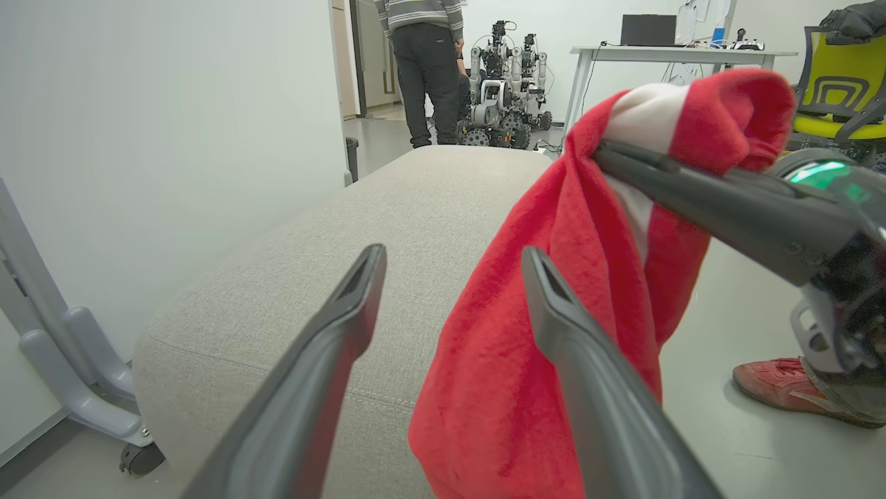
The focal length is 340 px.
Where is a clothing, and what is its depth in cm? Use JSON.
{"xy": [423, 40], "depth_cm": 179.8}
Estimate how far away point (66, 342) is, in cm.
55.5
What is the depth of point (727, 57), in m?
1.91
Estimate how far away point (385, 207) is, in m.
0.63
